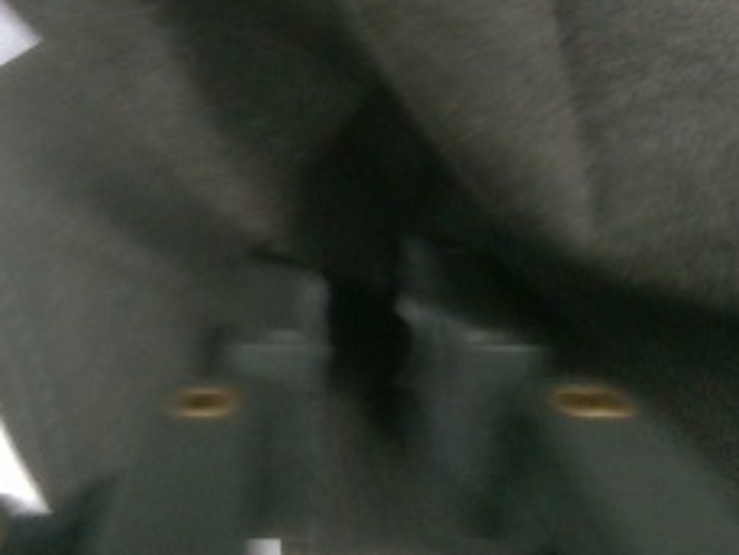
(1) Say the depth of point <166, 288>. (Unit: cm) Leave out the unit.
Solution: 10.5
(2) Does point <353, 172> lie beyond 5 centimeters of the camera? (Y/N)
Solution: Y
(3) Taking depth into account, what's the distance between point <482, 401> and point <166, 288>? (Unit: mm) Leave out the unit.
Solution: 51
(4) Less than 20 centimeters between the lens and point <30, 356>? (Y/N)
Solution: Y
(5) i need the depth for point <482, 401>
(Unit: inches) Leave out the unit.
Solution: 3.2
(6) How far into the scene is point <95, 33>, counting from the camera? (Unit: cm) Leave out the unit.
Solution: 10.9
